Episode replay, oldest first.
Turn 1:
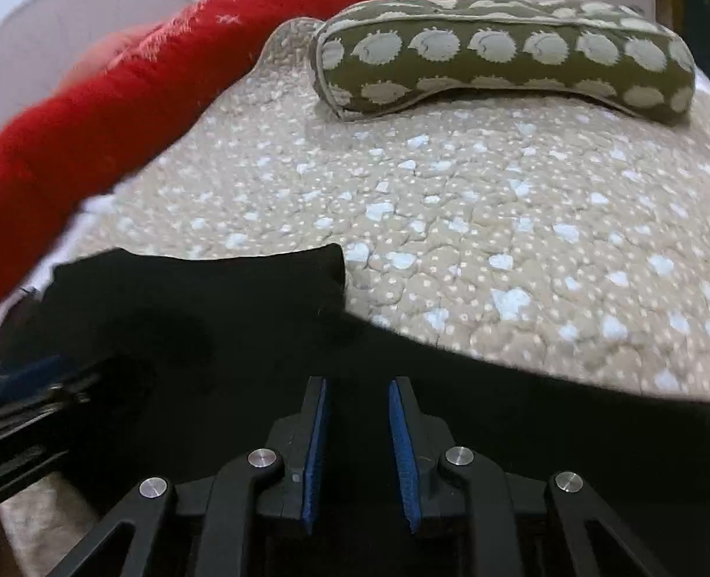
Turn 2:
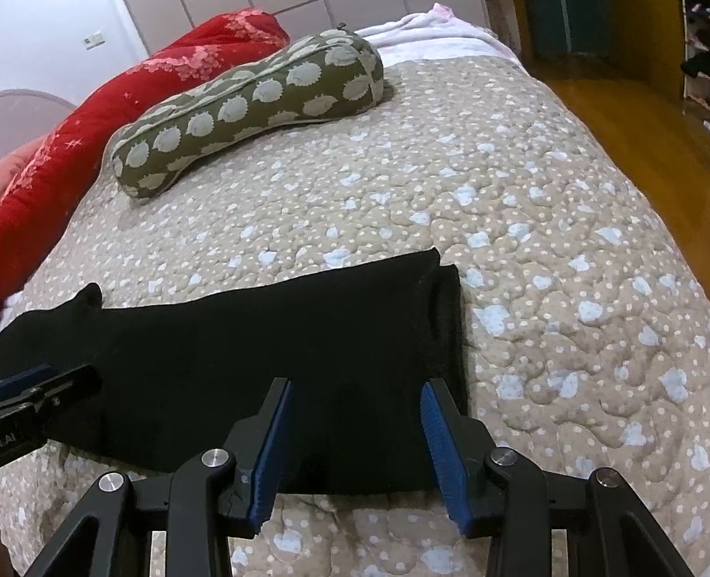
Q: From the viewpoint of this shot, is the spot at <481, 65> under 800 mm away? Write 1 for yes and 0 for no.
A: 1
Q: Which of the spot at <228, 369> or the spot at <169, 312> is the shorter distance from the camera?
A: It's the spot at <228, 369>.
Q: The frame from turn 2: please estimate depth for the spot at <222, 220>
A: Around 318 mm.
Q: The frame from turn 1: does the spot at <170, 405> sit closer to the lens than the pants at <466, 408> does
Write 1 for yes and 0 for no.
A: 0
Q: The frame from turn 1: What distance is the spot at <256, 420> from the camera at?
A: Looks like 125 mm.
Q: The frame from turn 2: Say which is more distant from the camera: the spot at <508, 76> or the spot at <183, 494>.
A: Probably the spot at <508, 76>.
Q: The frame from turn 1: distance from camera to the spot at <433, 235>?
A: Looks like 189 mm.
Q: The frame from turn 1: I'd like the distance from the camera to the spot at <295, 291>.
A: It's 157 mm away.
